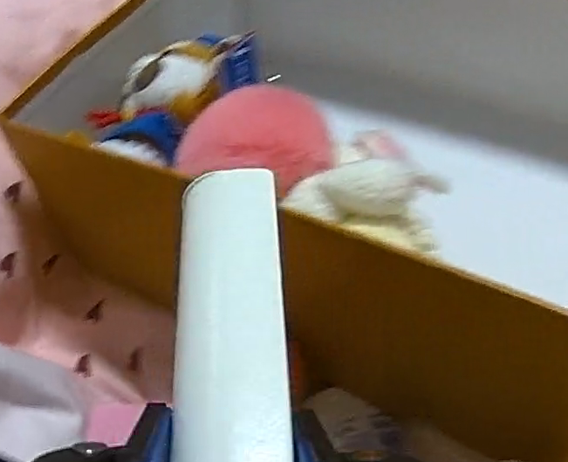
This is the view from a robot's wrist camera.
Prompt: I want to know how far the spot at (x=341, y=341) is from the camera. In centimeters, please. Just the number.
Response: 26.8

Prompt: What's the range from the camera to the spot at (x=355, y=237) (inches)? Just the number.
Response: 8.4

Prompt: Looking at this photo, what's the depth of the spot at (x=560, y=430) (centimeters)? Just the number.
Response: 22.5

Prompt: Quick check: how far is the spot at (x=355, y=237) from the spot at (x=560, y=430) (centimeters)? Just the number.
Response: 11.0

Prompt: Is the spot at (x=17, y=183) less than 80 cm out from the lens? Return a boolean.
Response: True

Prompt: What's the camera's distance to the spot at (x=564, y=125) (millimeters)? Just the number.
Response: 378

